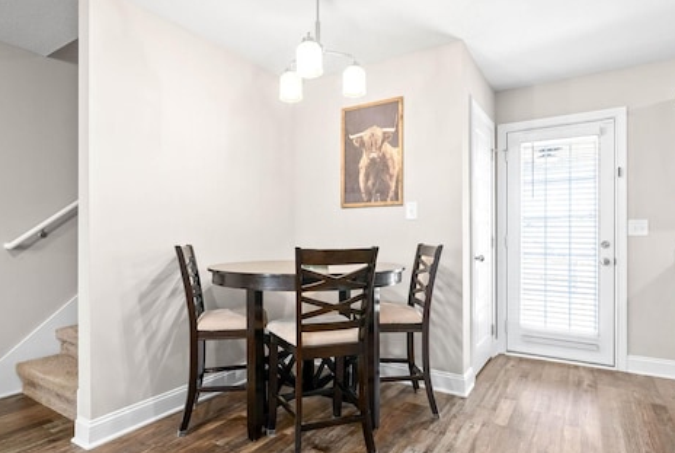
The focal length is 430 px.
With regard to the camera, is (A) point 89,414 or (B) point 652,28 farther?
(B) point 652,28

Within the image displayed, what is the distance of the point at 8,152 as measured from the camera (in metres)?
2.81

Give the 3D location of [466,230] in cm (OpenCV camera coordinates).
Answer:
(87, 3, 294)

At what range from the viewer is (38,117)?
298cm

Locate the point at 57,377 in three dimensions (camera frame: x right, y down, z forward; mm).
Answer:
(-1699, 918, 2501)

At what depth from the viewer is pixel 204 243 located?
2784mm

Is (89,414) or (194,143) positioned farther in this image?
(194,143)

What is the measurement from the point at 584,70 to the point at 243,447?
11.9ft

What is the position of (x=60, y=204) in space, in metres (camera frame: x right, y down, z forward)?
(-2.07, -0.16, 3.10)

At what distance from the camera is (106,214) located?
86.3 inches

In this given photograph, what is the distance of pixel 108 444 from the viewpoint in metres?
2.09

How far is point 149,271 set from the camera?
2404 mm

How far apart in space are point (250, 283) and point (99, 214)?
87 centimetres

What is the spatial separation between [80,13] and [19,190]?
138 centimetres

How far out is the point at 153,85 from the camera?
8.08 ft

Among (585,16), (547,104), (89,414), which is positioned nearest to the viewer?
(89,414)

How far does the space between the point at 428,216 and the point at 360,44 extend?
127cm

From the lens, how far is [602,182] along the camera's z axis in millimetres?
3456

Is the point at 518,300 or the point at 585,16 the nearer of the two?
the point at 585,16

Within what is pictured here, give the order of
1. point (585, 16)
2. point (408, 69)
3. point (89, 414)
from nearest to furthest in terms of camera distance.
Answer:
point (89, 414) < point (585, 16) < point (408, 69)

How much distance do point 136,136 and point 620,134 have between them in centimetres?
348

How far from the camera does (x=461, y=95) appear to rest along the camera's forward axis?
2.92 meters

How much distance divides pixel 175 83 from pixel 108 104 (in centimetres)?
50
